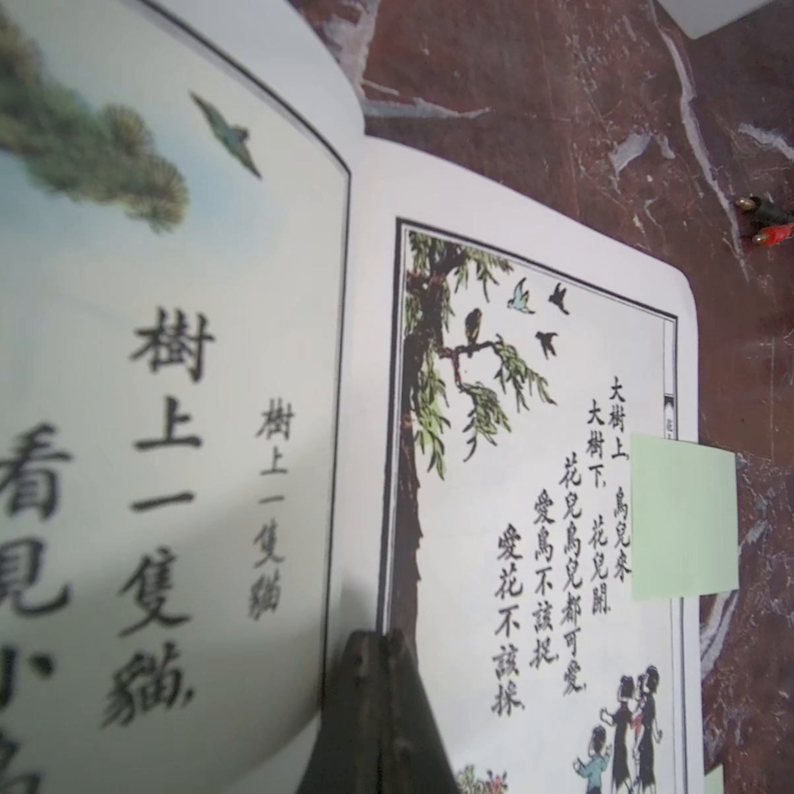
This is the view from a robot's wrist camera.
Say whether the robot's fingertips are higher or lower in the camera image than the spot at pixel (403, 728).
The robot's fingertips are higher in the camera image.

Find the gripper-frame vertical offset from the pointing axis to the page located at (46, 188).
Target offset 0.084 metres up.

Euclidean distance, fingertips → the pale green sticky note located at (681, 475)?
Around 0.140 metres, I'd say.

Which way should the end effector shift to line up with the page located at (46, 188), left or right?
Confirmed: left.

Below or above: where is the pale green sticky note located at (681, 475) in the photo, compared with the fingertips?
In the photo, the pale green sticky note located at (681, 475) is above the fingertips.

